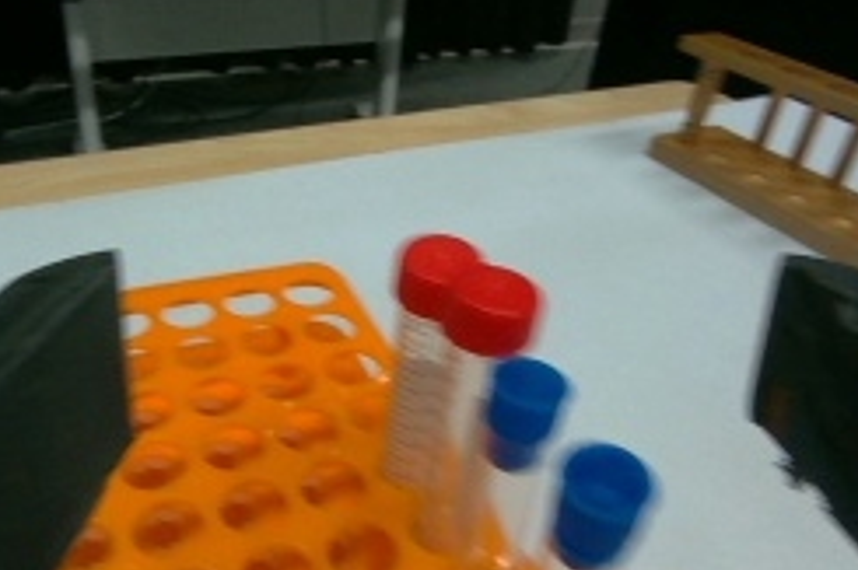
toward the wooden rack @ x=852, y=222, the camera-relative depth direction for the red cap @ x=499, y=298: farther
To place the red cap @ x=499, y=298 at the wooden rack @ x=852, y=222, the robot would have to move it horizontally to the right in the image.
